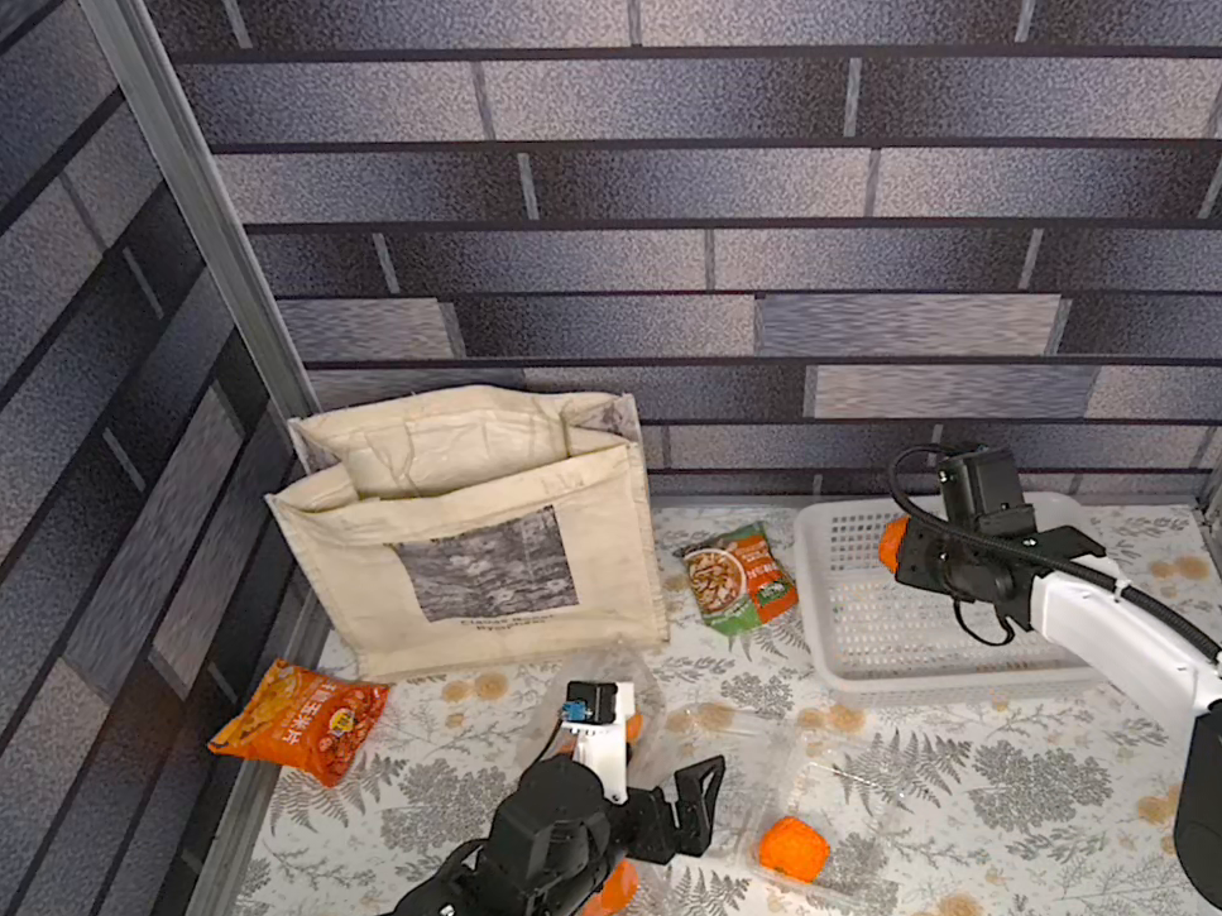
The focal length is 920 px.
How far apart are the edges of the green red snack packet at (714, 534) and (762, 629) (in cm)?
14.0
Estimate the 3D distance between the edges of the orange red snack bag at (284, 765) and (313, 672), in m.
0.106
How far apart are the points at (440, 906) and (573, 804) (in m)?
0.107
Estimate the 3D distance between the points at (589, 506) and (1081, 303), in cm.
61.6
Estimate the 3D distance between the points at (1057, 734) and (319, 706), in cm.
80.6
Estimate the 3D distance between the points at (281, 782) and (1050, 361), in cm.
100.7
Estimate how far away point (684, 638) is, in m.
1.102
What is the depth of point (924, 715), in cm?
103.0
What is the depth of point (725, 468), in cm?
123.7
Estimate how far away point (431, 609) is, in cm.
99.3
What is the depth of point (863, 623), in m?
1.111
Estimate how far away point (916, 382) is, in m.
1.139
